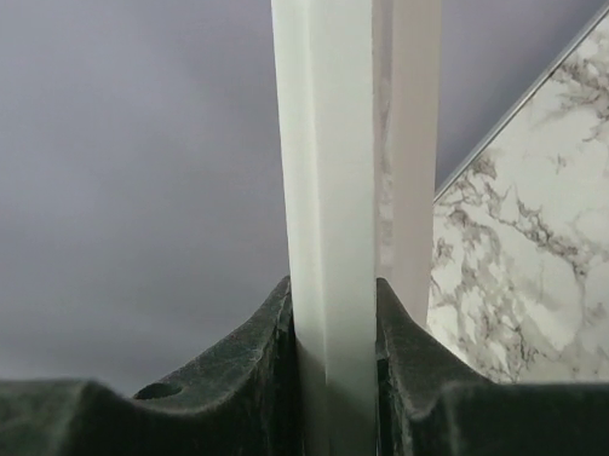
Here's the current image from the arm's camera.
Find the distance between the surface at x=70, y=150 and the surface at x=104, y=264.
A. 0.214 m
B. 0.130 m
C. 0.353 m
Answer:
B
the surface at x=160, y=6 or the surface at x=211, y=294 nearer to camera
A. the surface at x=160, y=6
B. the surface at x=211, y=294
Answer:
A
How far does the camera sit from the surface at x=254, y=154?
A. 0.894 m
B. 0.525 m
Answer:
B
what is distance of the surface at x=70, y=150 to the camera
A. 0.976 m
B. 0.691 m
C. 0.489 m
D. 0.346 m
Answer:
C
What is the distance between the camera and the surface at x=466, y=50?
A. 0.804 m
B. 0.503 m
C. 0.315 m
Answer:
B
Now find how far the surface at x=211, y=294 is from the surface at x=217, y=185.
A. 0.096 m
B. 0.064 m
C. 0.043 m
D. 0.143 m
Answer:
D
